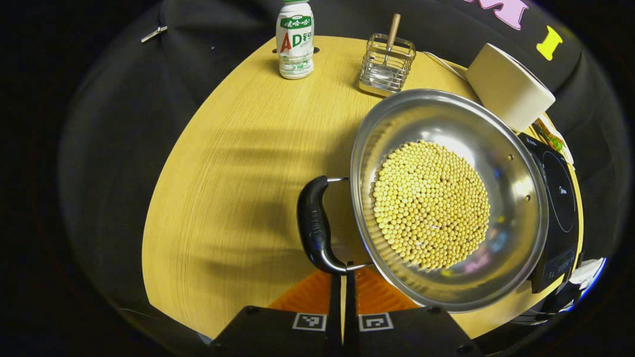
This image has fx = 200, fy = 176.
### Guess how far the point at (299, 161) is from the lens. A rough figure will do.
23 cm

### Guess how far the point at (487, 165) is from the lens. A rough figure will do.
21 cm

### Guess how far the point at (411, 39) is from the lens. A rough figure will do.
44 cm

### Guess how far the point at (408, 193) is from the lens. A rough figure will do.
21 cm

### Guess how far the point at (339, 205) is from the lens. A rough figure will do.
21 cm

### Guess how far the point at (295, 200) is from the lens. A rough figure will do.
21 cm

